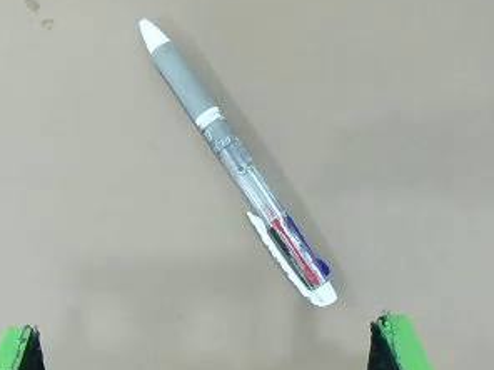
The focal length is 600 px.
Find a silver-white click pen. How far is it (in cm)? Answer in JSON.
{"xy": [237, 160], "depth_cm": 24.0}
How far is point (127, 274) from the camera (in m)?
0.248
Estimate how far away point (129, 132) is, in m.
0.254
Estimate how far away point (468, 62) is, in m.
0.238
